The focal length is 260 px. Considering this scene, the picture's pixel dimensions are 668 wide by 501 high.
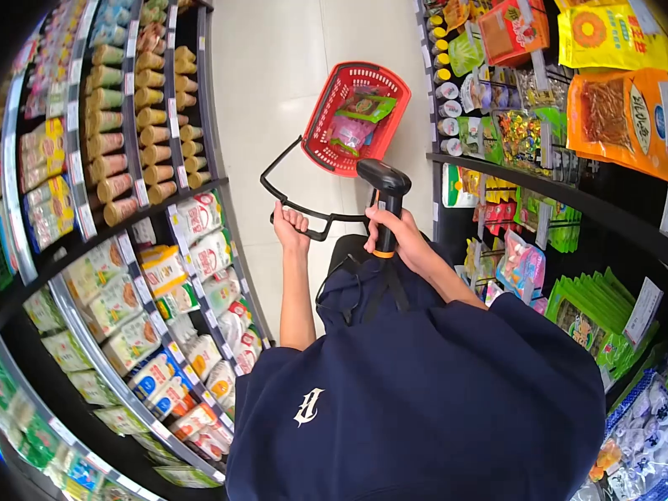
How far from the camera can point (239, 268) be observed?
147.3 cm

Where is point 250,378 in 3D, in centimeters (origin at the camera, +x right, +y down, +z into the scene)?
(-14.7, 21.5, 38.6)

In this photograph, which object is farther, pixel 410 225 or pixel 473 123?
pixel 473 123

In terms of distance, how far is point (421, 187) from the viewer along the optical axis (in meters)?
1.265

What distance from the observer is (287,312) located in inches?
19.99

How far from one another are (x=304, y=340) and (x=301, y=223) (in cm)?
27.2

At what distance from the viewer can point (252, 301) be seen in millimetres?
1568

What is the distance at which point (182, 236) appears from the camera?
97.0 centimetres

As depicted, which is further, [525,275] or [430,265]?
[525,275]

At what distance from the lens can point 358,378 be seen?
263 mm

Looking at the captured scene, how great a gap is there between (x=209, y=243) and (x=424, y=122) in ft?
4.146

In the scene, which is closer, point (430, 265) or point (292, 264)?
point (430, 265)

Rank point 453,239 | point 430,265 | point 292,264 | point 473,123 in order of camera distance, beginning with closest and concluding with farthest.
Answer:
1. point 430,265
2. point 292,264
3. point 473,123
4. point 453,239

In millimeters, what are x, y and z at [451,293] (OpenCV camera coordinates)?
(188, 67, 379)

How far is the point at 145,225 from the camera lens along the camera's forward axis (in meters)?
0.890

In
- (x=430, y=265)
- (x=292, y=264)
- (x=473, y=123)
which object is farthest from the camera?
(x=473, y=123)

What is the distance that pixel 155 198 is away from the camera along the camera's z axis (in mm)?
854

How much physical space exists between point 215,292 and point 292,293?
0.988 metres

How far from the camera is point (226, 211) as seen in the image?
4.679ft

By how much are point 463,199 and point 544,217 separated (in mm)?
747

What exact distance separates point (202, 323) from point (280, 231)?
2.783ft

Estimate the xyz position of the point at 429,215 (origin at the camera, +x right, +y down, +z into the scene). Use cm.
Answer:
(49.4, -18.9, 126.7)

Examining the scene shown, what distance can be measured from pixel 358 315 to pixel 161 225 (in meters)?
0.913
